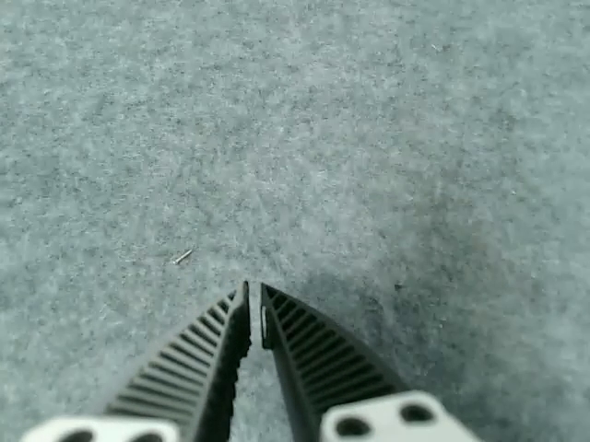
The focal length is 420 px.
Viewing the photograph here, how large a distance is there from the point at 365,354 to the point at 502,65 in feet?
0.514

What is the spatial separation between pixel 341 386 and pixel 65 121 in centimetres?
16.1

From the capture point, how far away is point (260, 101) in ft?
0.600

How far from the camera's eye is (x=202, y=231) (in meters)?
0.171

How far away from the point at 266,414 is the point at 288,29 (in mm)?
162

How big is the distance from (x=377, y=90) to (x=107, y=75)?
119mm

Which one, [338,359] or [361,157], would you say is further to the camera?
[361,157]

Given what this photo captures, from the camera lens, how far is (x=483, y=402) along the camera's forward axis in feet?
0.513

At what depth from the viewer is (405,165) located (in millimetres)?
177

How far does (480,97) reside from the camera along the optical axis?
0.184 metres

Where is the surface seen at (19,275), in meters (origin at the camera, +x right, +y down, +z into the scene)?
(-0.106, 0.023, 0.167)

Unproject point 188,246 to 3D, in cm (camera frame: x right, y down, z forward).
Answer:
(-4.0, 1.2, 17.0)

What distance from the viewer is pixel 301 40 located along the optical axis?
189 millimetres

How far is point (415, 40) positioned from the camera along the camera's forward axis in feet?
0.620

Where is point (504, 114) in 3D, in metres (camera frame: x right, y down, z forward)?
(0.094, -0.045, 0.182)

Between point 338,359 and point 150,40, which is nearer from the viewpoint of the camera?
point 338,359

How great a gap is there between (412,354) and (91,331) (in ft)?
0.405

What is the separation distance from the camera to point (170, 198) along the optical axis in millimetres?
174

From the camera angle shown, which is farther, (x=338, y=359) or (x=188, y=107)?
(x=188, y=107)

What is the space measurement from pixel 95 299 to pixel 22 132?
0.261ft

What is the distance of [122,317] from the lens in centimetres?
16.3
